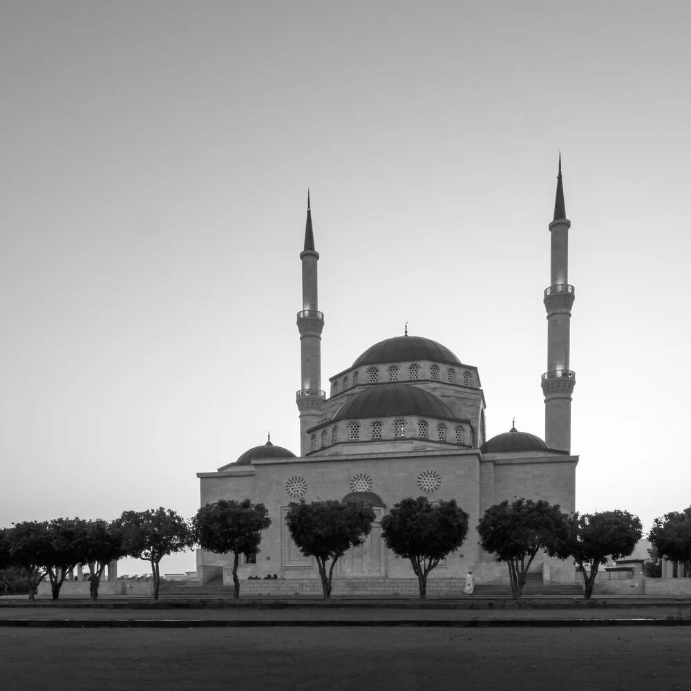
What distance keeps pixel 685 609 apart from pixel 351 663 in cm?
1664

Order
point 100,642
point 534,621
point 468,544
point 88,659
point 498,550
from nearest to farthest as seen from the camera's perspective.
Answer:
1. point 88,659
2. point 100,642
3. point 534,621
4. point 498,550
5. point 468,544

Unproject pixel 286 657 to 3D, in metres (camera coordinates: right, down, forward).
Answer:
(-0.86, 4.53, 12.29)

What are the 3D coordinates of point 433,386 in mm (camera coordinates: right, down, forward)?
(5655, 2639, 54344)

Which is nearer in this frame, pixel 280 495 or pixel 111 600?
pixel 111 600

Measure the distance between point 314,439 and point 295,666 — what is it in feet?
138

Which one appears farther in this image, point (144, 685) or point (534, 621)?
point (534, 621)

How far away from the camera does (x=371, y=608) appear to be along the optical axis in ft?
84.9

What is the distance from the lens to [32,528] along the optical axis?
3859 cm

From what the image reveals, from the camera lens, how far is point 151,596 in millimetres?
41562

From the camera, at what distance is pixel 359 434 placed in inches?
1948

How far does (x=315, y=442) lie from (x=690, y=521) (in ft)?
73.3

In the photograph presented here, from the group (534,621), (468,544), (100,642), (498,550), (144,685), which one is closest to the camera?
(144,685)

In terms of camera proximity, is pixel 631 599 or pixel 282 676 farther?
pixel 631 599

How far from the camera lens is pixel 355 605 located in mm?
26359

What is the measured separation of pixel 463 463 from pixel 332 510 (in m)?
13.6

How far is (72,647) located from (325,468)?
3497 cm

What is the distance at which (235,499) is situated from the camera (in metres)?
53.5

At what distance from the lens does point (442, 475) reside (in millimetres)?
47000

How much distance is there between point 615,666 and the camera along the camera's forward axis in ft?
36.4

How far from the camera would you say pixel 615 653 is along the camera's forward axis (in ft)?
41.2

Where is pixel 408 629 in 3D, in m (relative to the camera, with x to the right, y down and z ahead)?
(1.30, 5.92, 17.64)

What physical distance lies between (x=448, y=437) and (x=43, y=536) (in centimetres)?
2302
